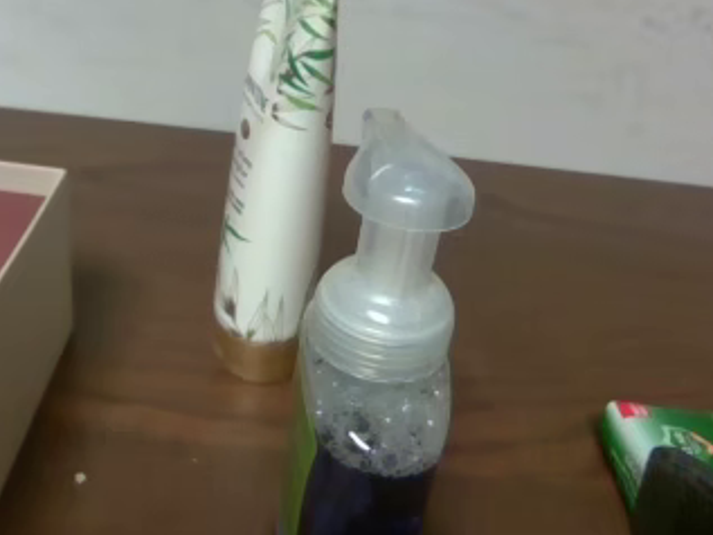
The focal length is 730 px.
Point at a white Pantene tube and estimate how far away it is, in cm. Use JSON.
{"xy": [286, 113], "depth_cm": 29.2}
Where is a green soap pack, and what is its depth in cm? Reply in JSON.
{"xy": [642, 428], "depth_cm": 32.0}
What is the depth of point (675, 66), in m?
0.59
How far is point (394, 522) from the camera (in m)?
0.21
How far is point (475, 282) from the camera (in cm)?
46.0
